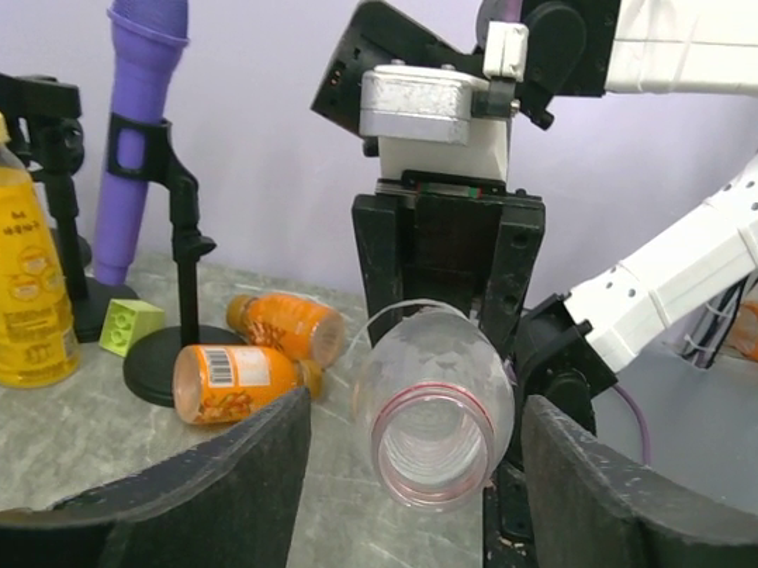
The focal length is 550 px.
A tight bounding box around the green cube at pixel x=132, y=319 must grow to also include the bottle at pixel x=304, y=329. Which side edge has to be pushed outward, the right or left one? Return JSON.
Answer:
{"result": "right"}
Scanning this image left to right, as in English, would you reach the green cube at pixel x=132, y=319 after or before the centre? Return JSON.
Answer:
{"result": "before"}
